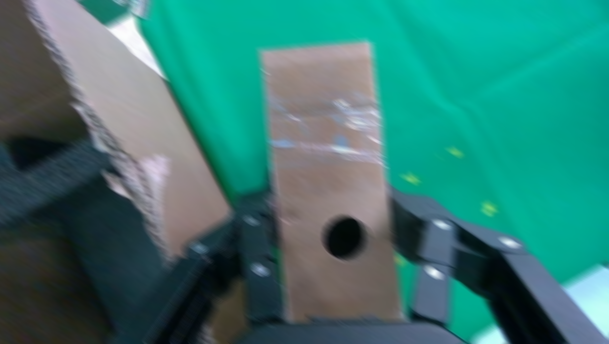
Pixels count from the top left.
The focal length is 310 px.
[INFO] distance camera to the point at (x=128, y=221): 386mm.
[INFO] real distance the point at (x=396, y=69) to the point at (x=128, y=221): 382mm.
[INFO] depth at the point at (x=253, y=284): 91mm.
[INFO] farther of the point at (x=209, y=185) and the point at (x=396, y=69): The point at (x=396, y=69).
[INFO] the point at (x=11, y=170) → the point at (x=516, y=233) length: 582mm.
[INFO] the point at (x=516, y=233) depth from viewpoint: 400mm.
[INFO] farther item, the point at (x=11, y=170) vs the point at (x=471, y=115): The point at (x=471, y=115).
